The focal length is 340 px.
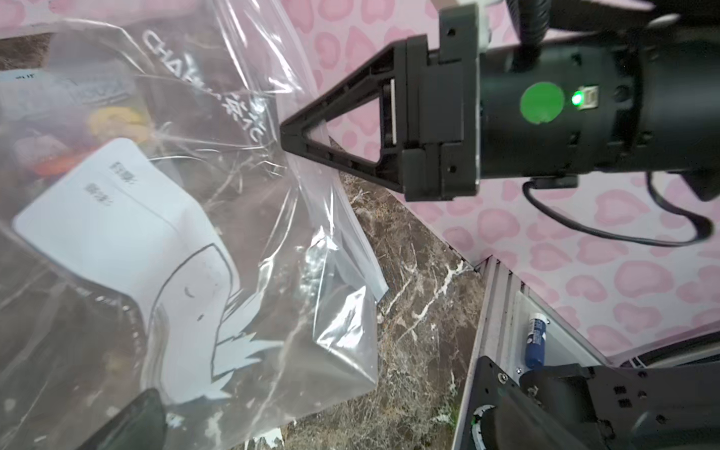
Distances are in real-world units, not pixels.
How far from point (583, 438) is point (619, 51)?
1.008 ft

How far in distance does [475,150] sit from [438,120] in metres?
0.02

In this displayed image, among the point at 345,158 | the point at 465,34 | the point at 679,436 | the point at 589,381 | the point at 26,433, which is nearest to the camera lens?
the point at 465,34

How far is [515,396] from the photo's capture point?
9.1 centimetres

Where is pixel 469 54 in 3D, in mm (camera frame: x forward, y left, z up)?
(123, -38, 56)

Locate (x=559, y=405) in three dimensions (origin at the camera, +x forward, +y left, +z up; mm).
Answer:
(339, -183, -156)

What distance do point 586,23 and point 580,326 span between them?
2.229ft

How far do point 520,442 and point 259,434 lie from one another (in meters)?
0.29

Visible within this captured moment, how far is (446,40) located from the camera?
124 millimetres

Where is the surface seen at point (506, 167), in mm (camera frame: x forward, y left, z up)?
(154, -63, 24)

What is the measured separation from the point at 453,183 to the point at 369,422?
0.33m

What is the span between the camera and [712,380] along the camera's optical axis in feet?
0.99

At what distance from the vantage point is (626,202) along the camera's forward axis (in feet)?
1.80

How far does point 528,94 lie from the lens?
14.1 centimetres

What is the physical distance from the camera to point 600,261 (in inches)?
24.14

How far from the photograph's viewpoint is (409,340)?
462 mm

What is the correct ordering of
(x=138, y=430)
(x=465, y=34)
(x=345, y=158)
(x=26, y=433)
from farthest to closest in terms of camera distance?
1. (x=26, y=433)
2. (x=345, y=158)
3. (x=465, y=34)
4. (x=138, y=430)

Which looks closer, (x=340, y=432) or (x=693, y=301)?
(x=340, y=432)

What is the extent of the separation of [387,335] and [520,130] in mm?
348

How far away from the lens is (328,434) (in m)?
0.34

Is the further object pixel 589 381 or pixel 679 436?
pixel 589 381

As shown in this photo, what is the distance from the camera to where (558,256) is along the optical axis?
2.090ft

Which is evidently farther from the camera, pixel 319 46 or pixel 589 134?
pixel 319 46
